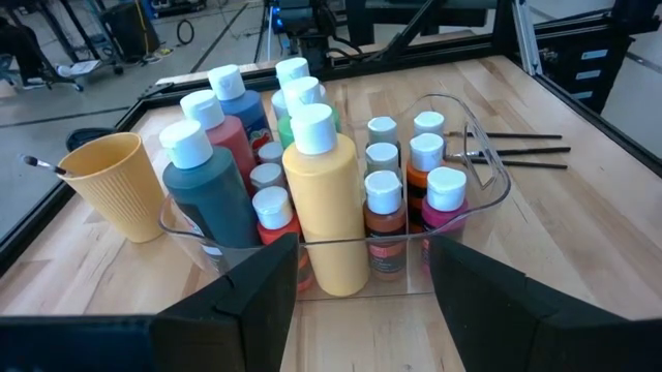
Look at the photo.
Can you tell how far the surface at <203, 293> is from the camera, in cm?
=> The camera is 6.7 centimeters from the surface at <203, 293>.
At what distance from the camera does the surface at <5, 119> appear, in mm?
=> Roughly 3107 millimeters.
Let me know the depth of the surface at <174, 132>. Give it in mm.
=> It's about 214 millimeters away.
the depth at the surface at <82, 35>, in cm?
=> The surface at <82, 35> sits about 349.7 centimeters away.
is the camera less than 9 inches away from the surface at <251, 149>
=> no
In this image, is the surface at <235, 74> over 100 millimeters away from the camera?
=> yes
